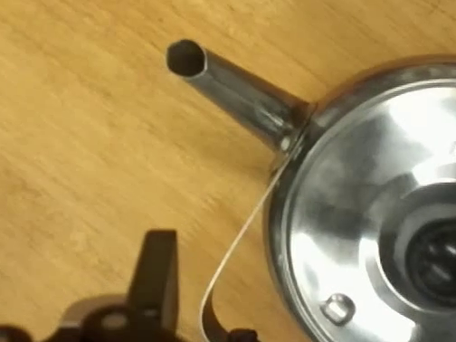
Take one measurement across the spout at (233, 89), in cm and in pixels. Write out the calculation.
Real size ~ 1.5 cm
Opposite edges: (222, 109), (245, 70)
Apparent size = sqrt((245 - 222)**2 + (109 - 70)**2) = 45 px
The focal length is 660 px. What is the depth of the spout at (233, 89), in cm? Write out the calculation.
Depth = focal length * real size / apparent size = 660 * 1.5 / 45 = 22.0 cm
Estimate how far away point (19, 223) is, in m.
0.30
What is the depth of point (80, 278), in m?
0.30
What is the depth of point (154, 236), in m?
0.15
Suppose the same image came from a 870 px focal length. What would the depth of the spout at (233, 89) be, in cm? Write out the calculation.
Depth = focal length * real size / apparent size = 870 * 1.5 / 45 = 29.0 cm
